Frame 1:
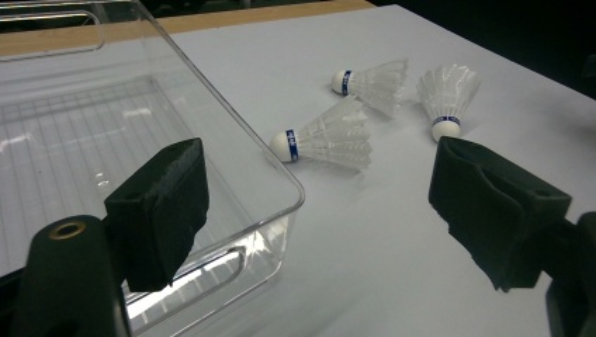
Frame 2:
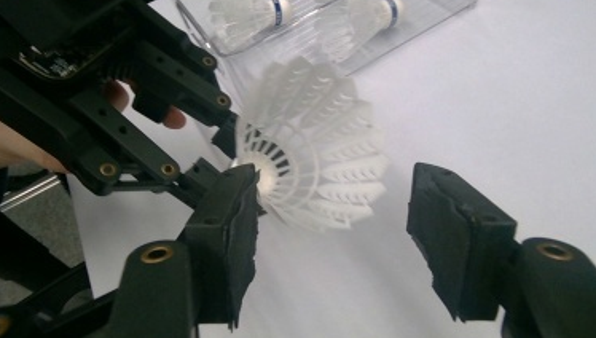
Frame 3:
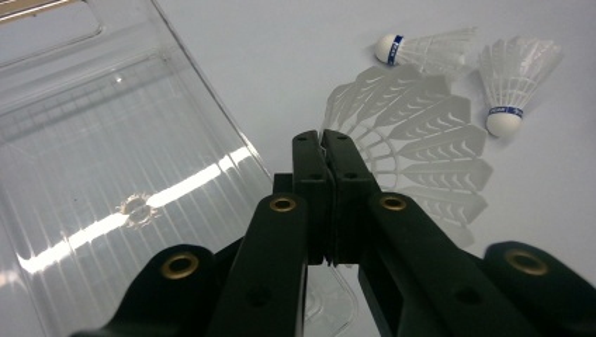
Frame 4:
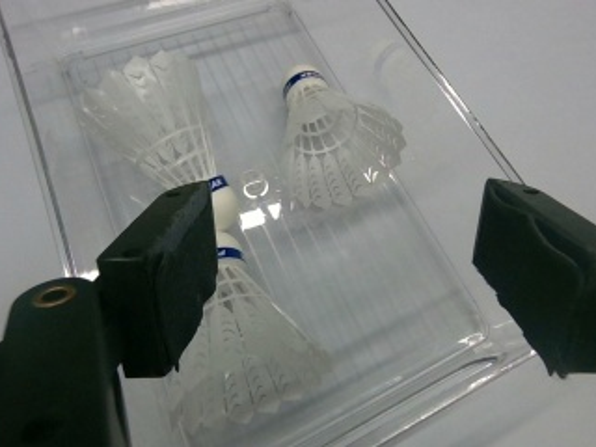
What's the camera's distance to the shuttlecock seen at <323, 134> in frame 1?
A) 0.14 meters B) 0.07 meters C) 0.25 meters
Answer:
C
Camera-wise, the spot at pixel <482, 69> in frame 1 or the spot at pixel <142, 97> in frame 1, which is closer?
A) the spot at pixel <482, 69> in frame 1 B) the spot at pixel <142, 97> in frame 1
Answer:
B
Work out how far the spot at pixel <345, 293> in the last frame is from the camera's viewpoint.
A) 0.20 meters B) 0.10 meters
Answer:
A
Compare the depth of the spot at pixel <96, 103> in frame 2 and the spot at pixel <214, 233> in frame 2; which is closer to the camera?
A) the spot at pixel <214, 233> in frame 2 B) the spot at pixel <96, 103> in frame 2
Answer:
A
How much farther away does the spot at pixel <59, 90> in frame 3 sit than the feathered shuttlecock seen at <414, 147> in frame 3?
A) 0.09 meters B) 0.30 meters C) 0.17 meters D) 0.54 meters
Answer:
A
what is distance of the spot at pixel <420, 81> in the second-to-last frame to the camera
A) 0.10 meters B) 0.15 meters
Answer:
B
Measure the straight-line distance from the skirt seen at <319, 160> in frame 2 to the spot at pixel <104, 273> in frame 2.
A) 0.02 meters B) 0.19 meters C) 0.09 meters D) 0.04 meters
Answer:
B
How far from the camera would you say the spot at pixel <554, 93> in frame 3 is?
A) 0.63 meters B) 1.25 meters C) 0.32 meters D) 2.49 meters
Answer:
C
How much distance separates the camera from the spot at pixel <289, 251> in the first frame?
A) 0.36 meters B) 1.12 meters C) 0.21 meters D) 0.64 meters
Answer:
C
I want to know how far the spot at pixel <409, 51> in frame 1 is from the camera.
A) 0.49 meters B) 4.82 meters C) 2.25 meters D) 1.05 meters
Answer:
A
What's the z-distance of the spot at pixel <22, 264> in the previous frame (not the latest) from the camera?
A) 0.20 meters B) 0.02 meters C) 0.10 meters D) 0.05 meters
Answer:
A
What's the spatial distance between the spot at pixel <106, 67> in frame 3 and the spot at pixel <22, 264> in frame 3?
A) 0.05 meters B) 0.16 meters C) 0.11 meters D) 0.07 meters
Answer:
B
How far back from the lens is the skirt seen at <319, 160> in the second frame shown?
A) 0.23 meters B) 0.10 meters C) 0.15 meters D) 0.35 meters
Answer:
C
